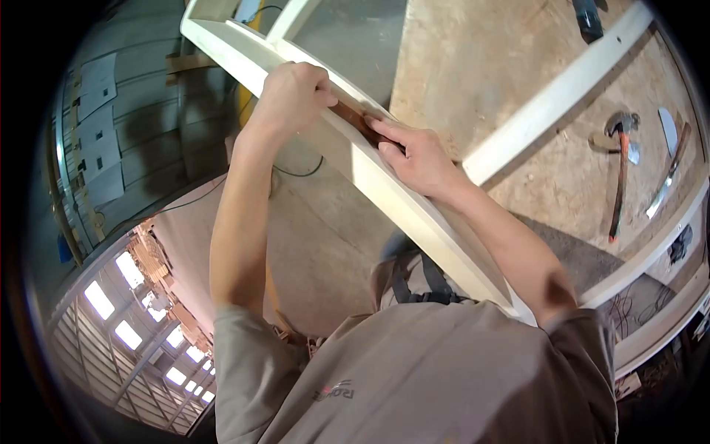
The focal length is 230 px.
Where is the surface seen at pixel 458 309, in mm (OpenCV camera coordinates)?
(108, 110, 282)

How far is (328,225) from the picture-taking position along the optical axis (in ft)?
5.737

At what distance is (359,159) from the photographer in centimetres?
28.1

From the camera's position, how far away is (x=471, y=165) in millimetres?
331

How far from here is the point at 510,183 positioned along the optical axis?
0.354m

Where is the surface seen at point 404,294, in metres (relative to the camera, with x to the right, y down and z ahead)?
(0.049, 0.127, 0.419)

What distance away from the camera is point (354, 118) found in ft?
0.958

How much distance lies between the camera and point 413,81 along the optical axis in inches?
12.75

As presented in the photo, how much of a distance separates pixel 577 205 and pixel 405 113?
0.377 metres

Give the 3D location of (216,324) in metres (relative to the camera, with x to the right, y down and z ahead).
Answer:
(-0.199, 0.119, 0.210)

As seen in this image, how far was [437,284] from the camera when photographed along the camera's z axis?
39.6 cm

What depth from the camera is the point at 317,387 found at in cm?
21.4

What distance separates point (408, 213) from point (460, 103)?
8.31 inches

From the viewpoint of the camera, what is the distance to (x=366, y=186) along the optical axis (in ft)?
0.968

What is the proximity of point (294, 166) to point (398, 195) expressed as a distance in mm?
1429

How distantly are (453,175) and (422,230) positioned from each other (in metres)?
0.084
